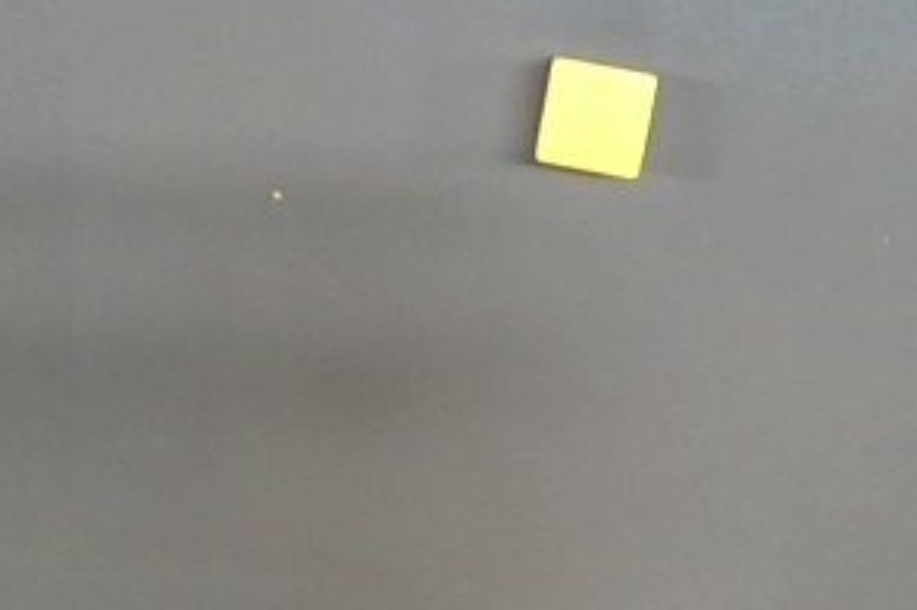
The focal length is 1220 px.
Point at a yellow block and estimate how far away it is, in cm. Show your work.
Pixel: (596, 126)
Edges: (545, 109), (650, 128)
Size in pixels = √((650 - 545)² + (128 - 109)²) = 107 px
Physical size ≈ 4.9 cm
Distance = focal length · physical size / size in pixels = 1220 · 4.9 / 107 = 55.9 cm
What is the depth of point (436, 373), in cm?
64.0
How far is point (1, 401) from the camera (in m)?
0.657
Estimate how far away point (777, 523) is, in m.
0.642
